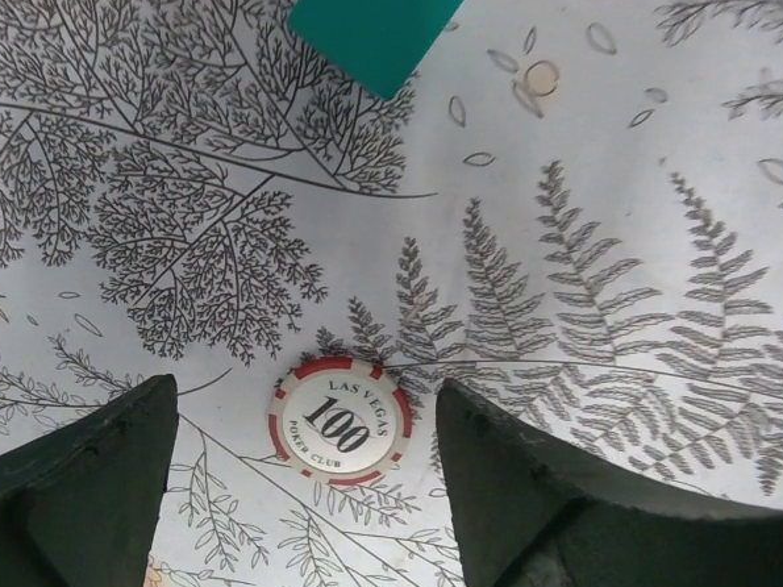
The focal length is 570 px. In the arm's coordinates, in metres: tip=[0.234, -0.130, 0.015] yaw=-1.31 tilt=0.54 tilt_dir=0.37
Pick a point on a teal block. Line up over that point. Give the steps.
Teal block: at (374, 32)
Spot straight below the gripper: (303, 375)
Error right in the picture ≈ 0.015 m
Error up in the picture ≈ 0.083 m
Picture right, in the arm's axes = (cos(yaw), sin(yaw)) = (cos(-1.31), sin(-1.31)) = (0.258, -0.966)
Picture up, in the arm's axes = (-sin(yaw), cos(yaw)) = (0.966, 0.258)
Move = error right · picture right + error up · picture up = 0.015 · (0.258, -0.966) + 0.083 · (0.966, 0.258) = (0.084, 0.007) m
New position = tip + move = (0.234, -0.130) + (0.084, 0.007) = (0.318, -0.123) m
Length of the move = √(0.084² + 0.007²) = 0.084 m
Lined up already (within 0.02 m)? 0.084 ≥ 0.02, so no
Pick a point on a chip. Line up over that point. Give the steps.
Chip: at (340, 409)
Spot straight below the gripper: (303, 375)
Error right in the picture ≈ 0.011 m
Error up in the picture ≈ -0.010 m
Picture right, in the arm's axes = (cos(yaw), sin(yaw)) = (cos(-1.31), sin(-1.31)) = (0.258, -0.966)
Picture up, in the arm's axes = (-sin(yaw), cos(yaw)) = (0.966, 0.258)
Move = error right · picture right + error up · picture up = 0.011 · (0.258, -0.966) + (-0.010) · (0.966, 0.258) = (-0.007, -0.013) m
New position = tip + move = (0.234, -0.130) + (-0.007, -0.013) = (0.227, -0.143) m
Length of the move = √((-0.007)² + (-0.013)²) = 0.015 m
Lined up already (within 0.02 m)? 0.015 < 0.02, so yes
